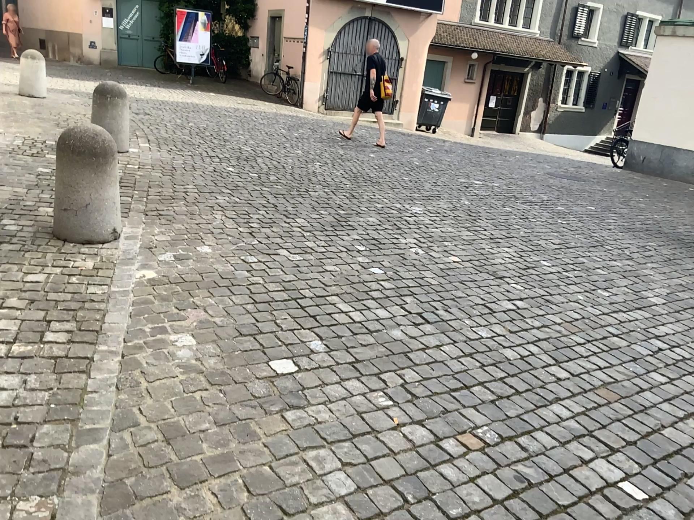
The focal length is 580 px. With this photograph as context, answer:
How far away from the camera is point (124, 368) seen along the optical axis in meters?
2.31

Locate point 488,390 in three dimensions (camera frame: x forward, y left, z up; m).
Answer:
(2.62, -0.66, -0.59)

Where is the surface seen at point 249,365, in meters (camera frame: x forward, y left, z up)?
(2.46, 0.39, -0.45)

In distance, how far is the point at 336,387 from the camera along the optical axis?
7.94 ft

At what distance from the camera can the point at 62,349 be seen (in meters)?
2.37

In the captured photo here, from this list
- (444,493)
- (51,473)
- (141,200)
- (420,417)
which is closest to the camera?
(51,473)

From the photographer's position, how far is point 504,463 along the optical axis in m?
2.12

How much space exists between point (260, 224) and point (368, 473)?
279cm

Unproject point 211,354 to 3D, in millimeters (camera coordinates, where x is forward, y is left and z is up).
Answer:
(2496, 562, -409)

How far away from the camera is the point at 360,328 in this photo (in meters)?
3.01

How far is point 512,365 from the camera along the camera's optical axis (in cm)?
289

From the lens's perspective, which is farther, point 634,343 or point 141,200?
point 141,200

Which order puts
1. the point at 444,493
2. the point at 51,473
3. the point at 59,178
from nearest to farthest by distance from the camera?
1. the point at 51,473
2. the point at 444,493
3. the point at 59,178

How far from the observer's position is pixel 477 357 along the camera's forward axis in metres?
2.91

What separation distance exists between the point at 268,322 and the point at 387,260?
1480 millimetres

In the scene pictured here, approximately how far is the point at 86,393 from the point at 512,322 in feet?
7.70

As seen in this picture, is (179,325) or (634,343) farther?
(634,343)

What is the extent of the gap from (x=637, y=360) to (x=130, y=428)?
8.78ft

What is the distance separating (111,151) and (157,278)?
90 centimetres

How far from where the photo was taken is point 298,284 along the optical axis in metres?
3.43

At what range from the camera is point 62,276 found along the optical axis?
9.97 feet

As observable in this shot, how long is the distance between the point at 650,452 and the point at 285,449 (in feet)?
5.01

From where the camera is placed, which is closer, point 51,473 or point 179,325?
point 51,473
